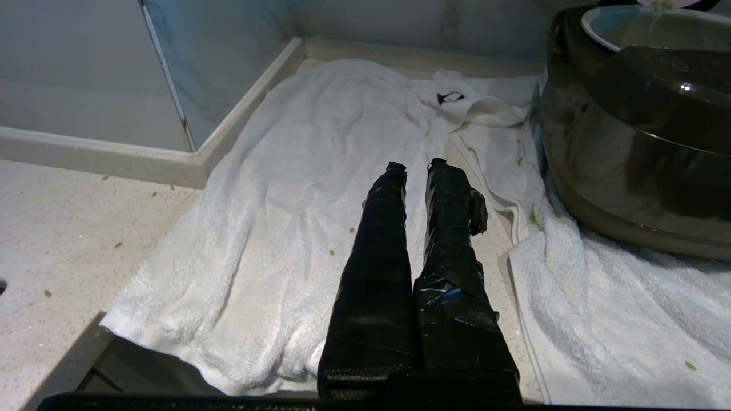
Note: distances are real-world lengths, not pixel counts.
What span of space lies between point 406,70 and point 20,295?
645 mm

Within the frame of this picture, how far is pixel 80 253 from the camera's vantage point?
414 mm

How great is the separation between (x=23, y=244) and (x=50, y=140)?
0.468 feet

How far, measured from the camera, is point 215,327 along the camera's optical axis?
0.346 metres

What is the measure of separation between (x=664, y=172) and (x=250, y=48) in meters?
0.539

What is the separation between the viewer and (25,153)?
50.2 cm

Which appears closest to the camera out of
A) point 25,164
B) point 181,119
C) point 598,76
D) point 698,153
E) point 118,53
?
point 698,153

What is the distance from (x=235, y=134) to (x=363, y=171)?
186mm

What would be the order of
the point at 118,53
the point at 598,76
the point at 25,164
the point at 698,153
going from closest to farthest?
the point at 698,153 → the point at 598,76 → the point at 118,53 → the point at 25,164

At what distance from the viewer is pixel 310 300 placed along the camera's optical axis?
365 millimetres

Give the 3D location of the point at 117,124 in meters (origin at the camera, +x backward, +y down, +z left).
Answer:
(-0.447, -0.106, 0.293)

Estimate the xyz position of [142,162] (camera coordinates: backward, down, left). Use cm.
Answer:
(-46.7, -6.3, 27.5)

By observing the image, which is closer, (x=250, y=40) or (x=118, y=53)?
(x=118, y=53)

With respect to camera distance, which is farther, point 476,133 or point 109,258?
point 476,133

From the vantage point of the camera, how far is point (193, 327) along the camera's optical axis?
34.4cm

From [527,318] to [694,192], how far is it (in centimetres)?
17.5

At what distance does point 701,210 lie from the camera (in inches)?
12.72

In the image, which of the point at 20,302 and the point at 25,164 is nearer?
the point at 20,302

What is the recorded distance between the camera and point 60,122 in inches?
18.37

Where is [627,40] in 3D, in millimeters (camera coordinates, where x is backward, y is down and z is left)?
(-507, -236, -361)

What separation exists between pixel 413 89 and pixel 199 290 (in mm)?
475

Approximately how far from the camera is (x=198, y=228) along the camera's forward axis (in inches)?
16.52

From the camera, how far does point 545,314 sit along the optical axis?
347 mm
